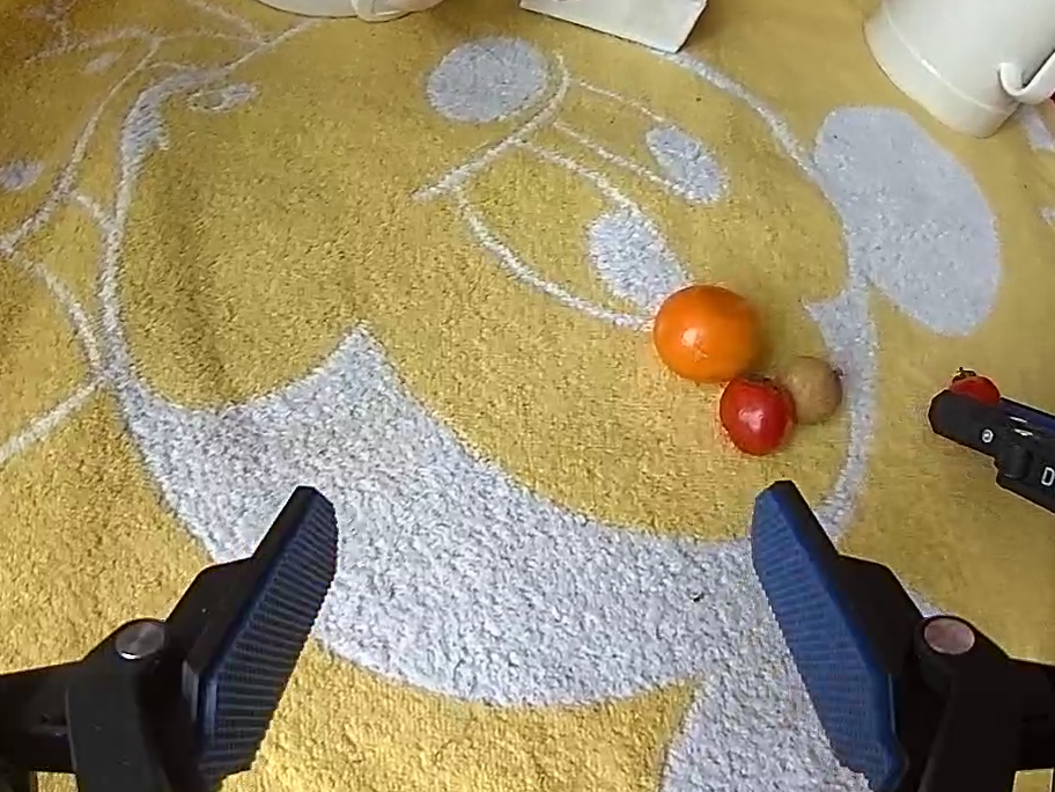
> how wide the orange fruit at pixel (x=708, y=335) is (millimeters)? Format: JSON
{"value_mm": 40}
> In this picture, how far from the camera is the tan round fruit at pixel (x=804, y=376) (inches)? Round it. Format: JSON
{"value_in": 10}
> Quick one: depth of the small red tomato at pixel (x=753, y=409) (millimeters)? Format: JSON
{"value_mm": 248}
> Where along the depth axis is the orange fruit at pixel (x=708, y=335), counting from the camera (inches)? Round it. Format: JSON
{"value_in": 10}
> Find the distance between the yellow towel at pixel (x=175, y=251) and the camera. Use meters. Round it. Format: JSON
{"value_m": 0.24}
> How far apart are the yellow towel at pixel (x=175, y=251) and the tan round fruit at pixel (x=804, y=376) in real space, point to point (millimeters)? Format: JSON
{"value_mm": 242}
